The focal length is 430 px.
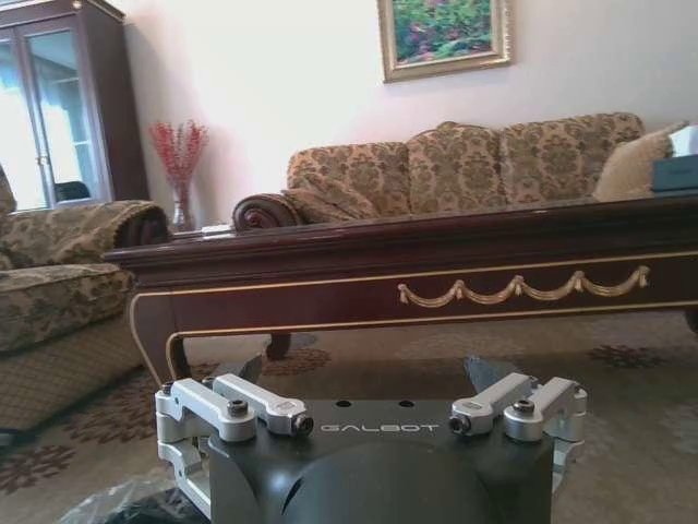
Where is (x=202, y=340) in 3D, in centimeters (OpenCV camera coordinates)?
(-67.2, 36.0, 203.0)

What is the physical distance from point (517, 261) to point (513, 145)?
1.86 m

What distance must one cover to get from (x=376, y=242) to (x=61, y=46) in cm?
294.3

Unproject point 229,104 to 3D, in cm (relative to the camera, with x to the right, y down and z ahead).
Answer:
(-78.9, -110.9, 294.9)

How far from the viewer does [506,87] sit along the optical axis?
2.66m

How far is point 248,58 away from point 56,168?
58.42 inches

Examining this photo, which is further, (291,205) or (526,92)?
(526,92)

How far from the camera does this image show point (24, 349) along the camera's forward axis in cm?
112.9

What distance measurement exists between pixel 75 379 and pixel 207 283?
0.73m

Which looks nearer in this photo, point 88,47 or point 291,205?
point 291,205

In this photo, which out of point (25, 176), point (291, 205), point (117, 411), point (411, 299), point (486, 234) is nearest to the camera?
point (486, 234)

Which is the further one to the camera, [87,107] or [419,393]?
[87,107]

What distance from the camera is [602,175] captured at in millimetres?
2234

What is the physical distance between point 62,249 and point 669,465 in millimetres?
1850

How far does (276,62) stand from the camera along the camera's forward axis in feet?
9.38

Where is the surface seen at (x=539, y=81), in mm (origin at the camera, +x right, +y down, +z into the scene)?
(1208, -1130, 2618)

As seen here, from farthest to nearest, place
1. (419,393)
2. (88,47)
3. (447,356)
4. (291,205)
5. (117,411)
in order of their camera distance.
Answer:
(88,47), (291,205), (447,356), (117,411), (419,393)

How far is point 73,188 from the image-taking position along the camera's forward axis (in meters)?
2.86

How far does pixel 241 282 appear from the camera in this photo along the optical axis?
0.89m

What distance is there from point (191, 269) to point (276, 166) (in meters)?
2.17

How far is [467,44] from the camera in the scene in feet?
8.69

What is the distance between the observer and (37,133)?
275.3 cm

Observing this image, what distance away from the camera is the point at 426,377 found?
133.6 cm
